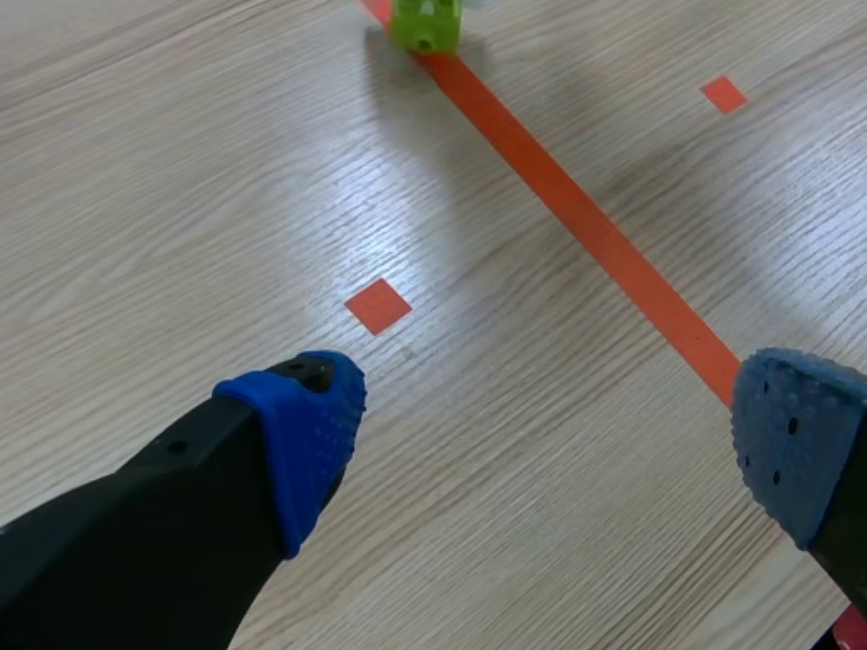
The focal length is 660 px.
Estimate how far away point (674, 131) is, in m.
0.324
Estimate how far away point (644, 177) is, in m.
0.312
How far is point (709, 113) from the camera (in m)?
0.330
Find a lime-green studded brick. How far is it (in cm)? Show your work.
Pixel: (425, 27)
Endpoints: (393, 5), (460, 10)
Size in the image = sqrt((460 - 393)^2 + (10 - 5)^2) = 67 px
Real size ≈ 3.0 cm
Depth = focal length * real size / size in the image = 660 * 3.0 / 67 = 29.6 cm
